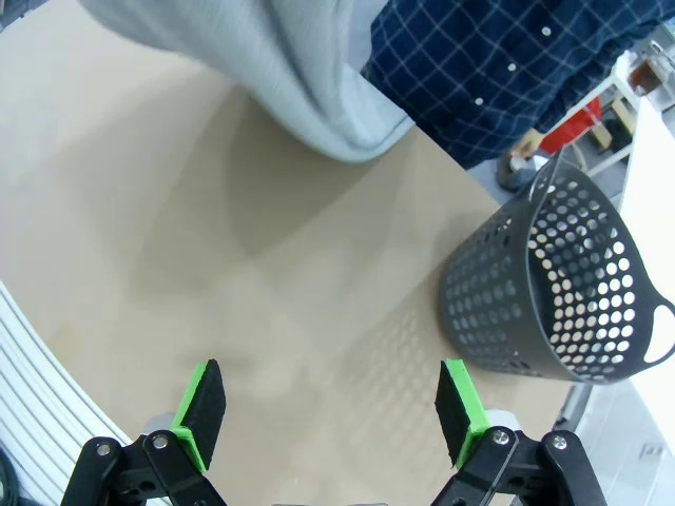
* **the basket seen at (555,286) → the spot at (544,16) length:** 385 millimetres
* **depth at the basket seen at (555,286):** 511 millimetres
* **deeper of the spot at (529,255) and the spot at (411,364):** the spot at (529,255)
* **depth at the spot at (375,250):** 488 millimetres
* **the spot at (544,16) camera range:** 365 millimetres
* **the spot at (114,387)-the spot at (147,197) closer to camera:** the spot at (114,387)
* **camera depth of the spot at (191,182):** 442 millimetres
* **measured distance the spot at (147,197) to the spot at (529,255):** 537 millimetres
